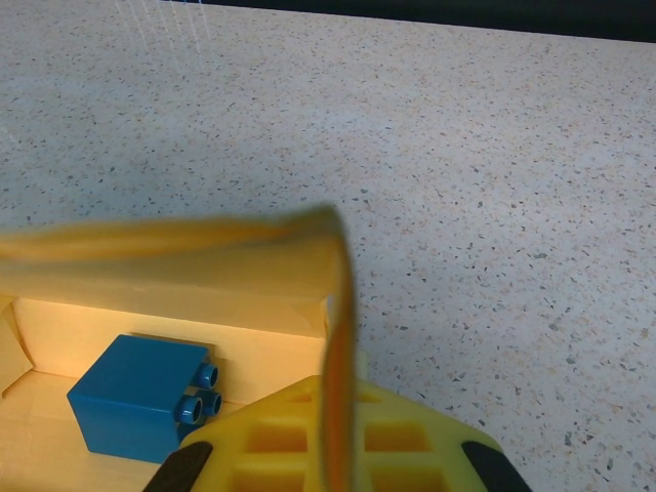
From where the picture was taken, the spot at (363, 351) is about 0.189 meters away.
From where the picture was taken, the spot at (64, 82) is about 0.338 meters away.
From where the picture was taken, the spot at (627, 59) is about 0.357 meters away.
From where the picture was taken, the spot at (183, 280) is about 0.148 meters away.
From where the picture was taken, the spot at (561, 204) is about 0.247 meters away.
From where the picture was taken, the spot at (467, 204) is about 0.248 meters away.
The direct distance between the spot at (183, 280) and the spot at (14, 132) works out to 0.252 meters.
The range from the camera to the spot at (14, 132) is 0.295 meters.
